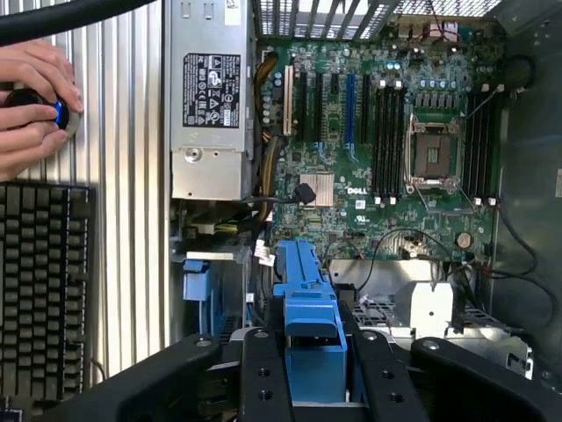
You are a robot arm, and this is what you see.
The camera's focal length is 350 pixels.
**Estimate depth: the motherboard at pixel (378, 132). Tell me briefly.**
Approximately 18.0 in.

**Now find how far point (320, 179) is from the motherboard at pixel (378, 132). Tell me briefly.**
Around 3.9 in.

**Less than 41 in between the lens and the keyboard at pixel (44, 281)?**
yes

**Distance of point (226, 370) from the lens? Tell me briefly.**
Depth: 3.9 in.

